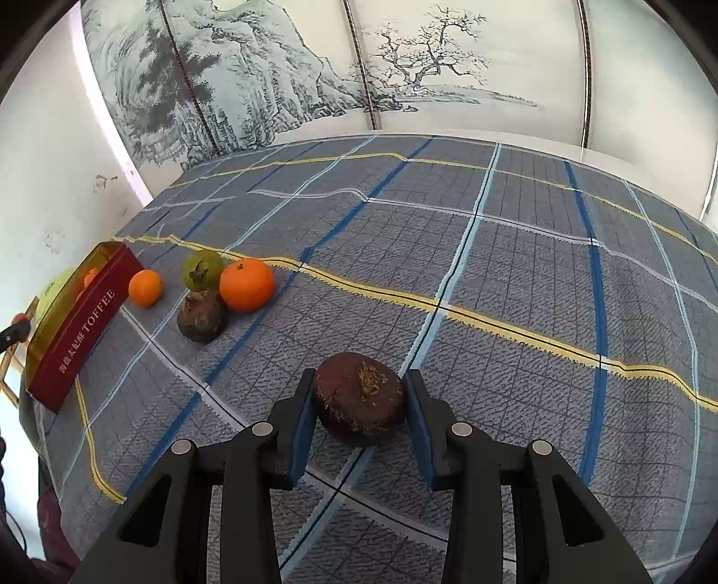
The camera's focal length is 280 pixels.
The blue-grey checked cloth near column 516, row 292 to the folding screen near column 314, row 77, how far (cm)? 65.6 centimeters.
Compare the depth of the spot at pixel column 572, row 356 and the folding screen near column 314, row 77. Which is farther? The folding screen near column 314, row 77.
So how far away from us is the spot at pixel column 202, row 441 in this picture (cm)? 12.2 centimeters.
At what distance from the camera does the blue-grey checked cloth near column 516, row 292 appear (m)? 0.149 meters.
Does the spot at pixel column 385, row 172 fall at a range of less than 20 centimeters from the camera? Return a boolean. False
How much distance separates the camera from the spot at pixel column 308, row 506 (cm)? 9.5 centimeters.
